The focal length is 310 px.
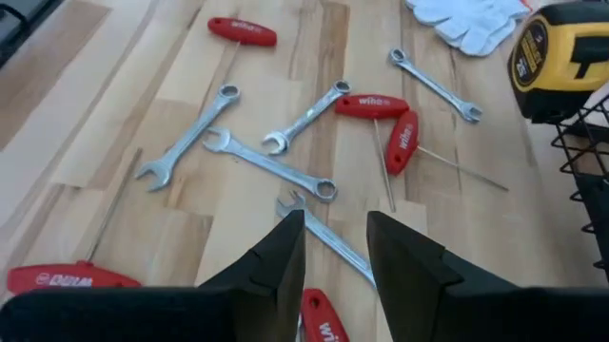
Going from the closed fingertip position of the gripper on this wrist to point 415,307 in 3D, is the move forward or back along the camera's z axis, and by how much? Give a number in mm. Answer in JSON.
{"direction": "back", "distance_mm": 40}

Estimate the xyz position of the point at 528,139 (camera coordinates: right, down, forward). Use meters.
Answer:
(0.243, -0.038, 0.337)

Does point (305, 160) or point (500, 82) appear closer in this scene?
point (305, 160)

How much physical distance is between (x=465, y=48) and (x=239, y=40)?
0.924 feet

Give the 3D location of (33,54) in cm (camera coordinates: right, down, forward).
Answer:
(-26.5, -11.4, 29.4)

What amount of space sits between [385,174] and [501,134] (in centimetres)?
15.5

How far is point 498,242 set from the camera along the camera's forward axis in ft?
0.882

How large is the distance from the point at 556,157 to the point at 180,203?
1.251 ft

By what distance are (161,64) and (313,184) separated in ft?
0.663

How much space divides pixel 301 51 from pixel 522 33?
217 mm

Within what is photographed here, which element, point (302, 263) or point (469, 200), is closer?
point (302, 263)

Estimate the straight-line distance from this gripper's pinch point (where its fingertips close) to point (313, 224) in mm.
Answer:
140

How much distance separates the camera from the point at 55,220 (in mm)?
222

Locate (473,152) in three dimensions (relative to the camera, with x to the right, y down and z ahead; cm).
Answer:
(16.9, -2.1, 31.6)

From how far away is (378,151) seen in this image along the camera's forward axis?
0.298 metres

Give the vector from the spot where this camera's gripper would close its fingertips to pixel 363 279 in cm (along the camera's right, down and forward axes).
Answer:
(3.2, 6.3, 12.6)

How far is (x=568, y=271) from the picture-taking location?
10.46 inches

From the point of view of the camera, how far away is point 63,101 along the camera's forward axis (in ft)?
0.898

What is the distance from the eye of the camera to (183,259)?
224 millimetres

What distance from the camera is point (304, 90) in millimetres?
324

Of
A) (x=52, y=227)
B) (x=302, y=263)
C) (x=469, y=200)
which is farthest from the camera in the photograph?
(x=469, y=200)

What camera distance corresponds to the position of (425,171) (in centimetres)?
29.5

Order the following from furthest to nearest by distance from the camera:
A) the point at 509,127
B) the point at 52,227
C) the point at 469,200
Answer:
the point at 509,127, the point at 469,200, the point at 52,227

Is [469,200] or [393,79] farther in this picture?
[393,79]

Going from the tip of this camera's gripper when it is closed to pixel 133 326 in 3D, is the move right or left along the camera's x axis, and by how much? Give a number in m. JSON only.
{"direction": "left", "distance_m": 0.031}

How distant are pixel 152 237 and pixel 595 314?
9.66 inches

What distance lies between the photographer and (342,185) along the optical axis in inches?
10.80
